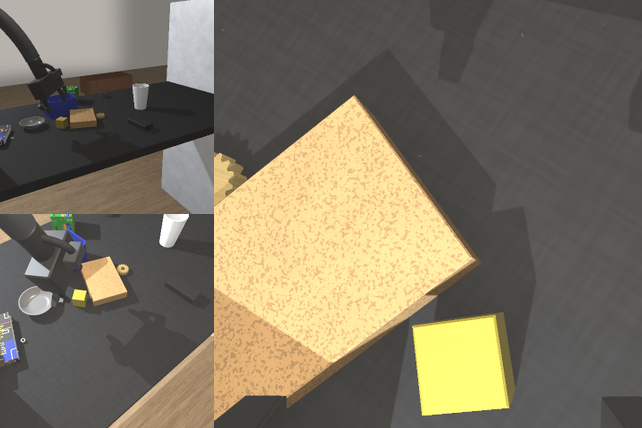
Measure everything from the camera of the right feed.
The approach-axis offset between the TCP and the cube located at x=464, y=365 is 48 mm.
